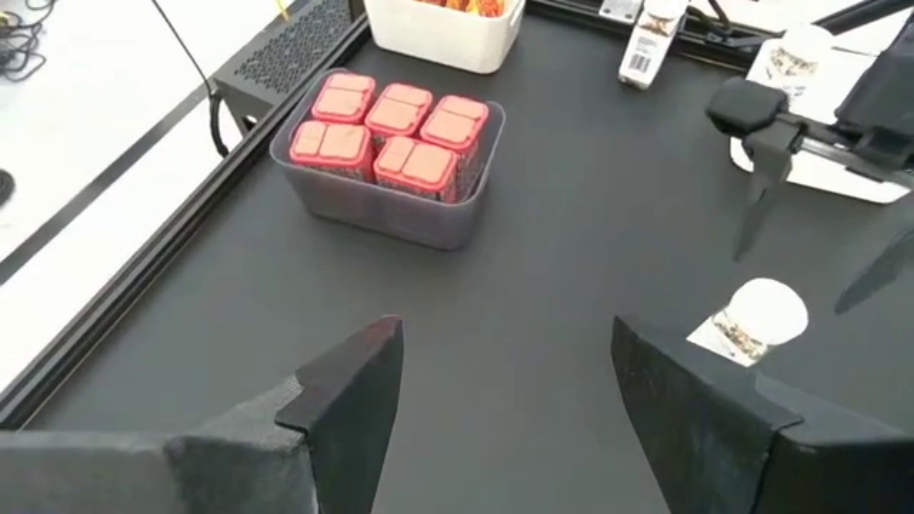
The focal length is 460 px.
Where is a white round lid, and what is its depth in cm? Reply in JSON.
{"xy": [807, 40], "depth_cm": 47.1}
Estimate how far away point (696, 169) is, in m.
0.526
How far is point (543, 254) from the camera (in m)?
0.460
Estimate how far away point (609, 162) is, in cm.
52.8
